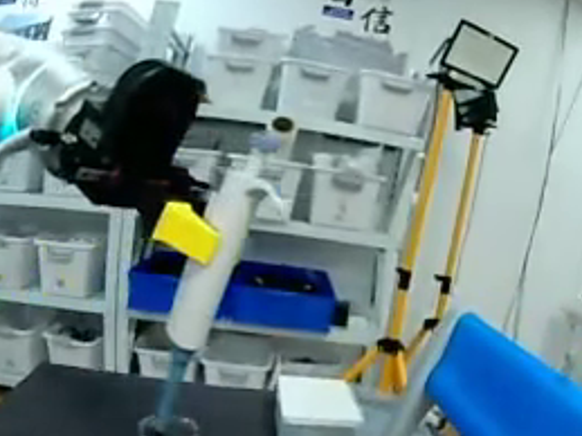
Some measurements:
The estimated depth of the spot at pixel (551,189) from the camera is 2.408 meters.
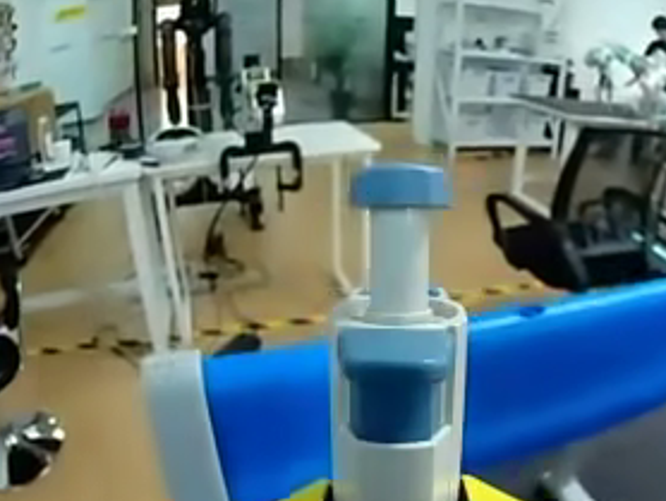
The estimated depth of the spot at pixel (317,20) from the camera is 5.270 meters.
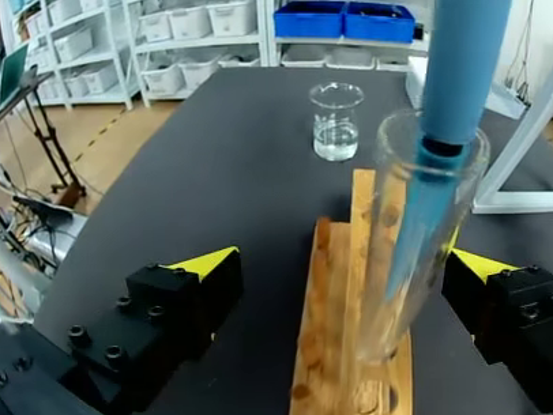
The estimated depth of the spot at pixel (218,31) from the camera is 1.630 meters.
